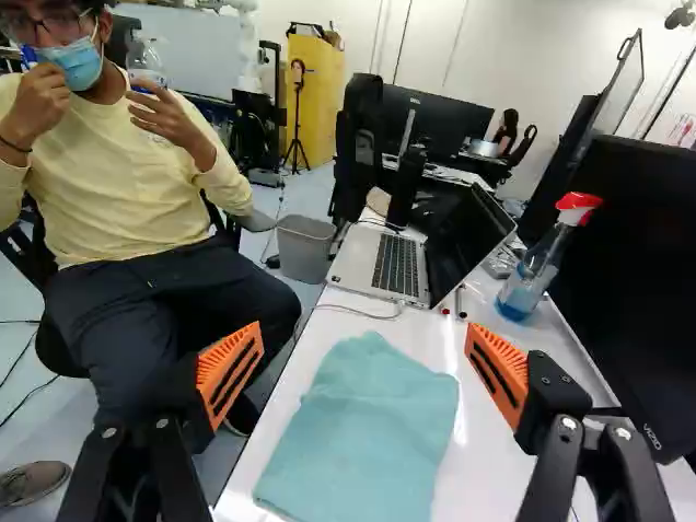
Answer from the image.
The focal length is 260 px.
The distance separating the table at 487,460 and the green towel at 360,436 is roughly one hundred sixty-six millimetres.
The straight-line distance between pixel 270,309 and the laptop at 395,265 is three hundred fifty-three millimetres.
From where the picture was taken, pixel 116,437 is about one hundred millimetres away.
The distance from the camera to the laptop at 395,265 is six hundred thirty-four millimetres.
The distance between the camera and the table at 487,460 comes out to two hundred ninety-nine millimetres.
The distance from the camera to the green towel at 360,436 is two hundred seventy-seven millimetres.
